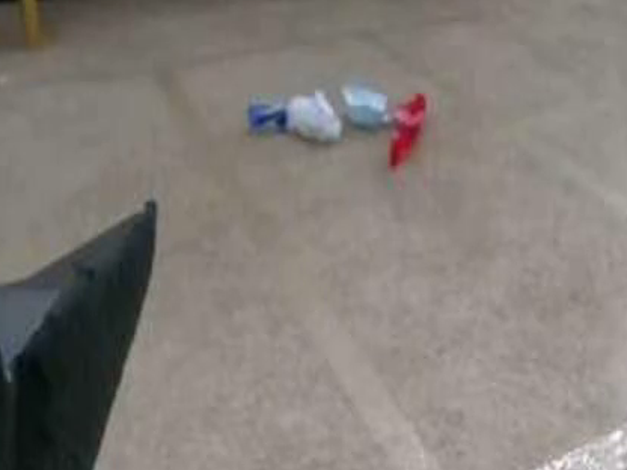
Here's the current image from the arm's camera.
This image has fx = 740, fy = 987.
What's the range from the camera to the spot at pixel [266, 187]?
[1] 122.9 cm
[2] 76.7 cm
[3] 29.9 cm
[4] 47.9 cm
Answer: 1
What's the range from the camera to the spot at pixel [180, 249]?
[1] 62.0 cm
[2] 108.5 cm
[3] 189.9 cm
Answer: 2
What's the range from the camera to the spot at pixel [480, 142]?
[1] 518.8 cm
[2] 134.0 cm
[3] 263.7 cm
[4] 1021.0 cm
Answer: 2
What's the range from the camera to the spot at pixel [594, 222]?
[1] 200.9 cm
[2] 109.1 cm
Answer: 2
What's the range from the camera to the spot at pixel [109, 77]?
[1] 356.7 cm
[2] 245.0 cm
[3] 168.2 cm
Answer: 3
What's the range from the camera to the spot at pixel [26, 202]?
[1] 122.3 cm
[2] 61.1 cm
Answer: 1
